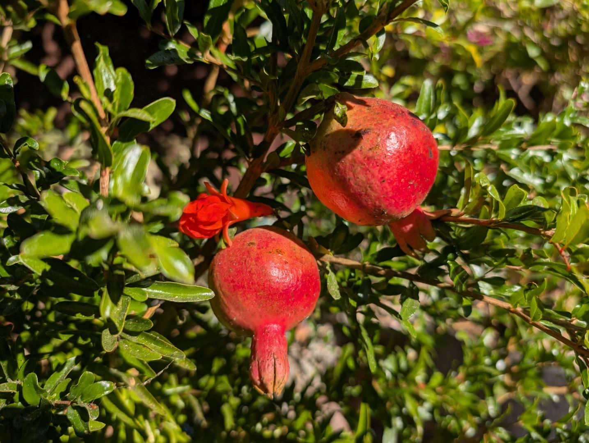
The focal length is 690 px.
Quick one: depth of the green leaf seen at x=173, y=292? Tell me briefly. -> 12.1in or so.
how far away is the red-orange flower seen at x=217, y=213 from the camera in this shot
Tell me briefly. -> About 13.6in from the camera.
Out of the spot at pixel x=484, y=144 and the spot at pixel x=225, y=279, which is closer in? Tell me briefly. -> The spot at pixel x=225, y=279, by the look of it.
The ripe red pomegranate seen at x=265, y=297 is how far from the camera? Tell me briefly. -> 12.9in from the camera.
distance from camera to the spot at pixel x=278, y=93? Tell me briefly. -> About 13.6in from the camera.
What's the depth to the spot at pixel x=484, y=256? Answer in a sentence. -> I'd estimate 14.8in.
